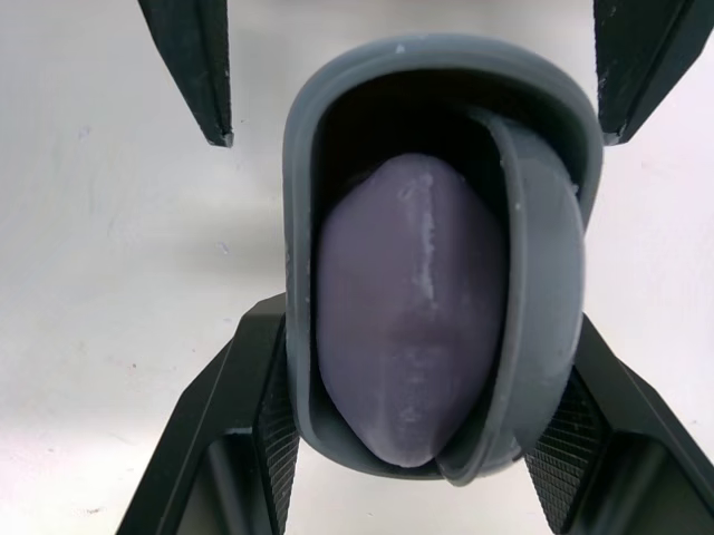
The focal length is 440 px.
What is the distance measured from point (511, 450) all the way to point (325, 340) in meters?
0.030

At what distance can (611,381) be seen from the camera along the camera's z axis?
0.064m

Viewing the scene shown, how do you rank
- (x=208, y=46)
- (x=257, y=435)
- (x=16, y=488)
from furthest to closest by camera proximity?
(x=16, y=488), (x=208, y=46), (x=257, y=435)

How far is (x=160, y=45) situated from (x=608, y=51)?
0.292 feet

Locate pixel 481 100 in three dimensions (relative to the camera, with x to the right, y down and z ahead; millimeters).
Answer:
(17, -24, 61)

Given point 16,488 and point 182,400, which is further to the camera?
point 16,488

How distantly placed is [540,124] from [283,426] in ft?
0.194

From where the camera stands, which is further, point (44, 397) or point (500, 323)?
point (44, 397)

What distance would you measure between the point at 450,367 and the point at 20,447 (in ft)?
0.524

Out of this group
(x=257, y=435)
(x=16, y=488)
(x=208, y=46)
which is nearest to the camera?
(x=257, y=435)

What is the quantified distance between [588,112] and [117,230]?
146 mm

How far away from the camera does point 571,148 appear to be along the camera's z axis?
0.067m

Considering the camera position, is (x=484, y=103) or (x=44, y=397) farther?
(x=44, y=397)

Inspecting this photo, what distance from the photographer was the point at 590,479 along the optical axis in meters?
0.061

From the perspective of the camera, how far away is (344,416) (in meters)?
0.065

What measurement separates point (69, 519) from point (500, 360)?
0.163m

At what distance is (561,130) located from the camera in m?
0.065

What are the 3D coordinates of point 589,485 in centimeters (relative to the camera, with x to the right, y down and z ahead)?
(3.3, 3.1, 6.2)

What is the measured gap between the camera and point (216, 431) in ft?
0.190

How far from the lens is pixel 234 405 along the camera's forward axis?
2.36 inches

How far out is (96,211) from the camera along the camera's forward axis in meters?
0.149

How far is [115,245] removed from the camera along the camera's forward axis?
15.0cm

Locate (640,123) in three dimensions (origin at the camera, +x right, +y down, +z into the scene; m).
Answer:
(0.058, -0.030, 0.090)
